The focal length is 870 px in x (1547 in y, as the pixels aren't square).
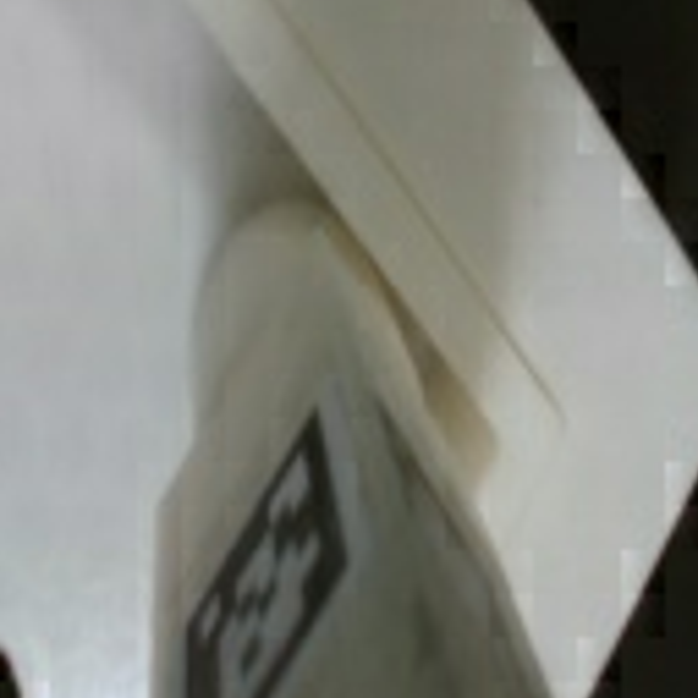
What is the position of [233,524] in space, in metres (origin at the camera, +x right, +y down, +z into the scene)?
(-0.012, 0.011, 0.092)

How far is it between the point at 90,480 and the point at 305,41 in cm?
6.0

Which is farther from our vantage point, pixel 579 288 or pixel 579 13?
pixel 579 13

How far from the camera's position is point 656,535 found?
0.429 feet

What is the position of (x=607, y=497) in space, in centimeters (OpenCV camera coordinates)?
(3.7, 1.2, 12.8)

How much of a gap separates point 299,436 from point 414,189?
3.1 cm

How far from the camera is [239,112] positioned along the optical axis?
134 mm

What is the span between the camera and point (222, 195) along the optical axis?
136 mm

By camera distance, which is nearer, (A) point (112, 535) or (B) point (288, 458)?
(B) point (288, 458)

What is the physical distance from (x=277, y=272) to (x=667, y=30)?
7.2 cm

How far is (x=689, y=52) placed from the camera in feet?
0.486

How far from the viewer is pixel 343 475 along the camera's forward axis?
0.082m

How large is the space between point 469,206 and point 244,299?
3.3 cm

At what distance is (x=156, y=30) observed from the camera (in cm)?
12.9

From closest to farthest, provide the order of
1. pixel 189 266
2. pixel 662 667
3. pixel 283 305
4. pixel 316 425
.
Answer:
pixel 316 425, pixel 283 305, pixel 189 266, pixel 662 667

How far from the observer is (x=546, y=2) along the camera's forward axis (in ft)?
0.465

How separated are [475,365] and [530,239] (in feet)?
0.040

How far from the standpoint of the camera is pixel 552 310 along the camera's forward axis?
0.121m

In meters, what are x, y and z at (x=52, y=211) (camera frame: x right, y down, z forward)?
(-0.046, -0.012, 0.132)

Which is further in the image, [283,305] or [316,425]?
[283,305]

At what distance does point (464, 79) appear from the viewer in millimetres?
112

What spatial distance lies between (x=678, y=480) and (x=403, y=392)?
0.165ft

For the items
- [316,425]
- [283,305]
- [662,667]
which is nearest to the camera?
[316,425]
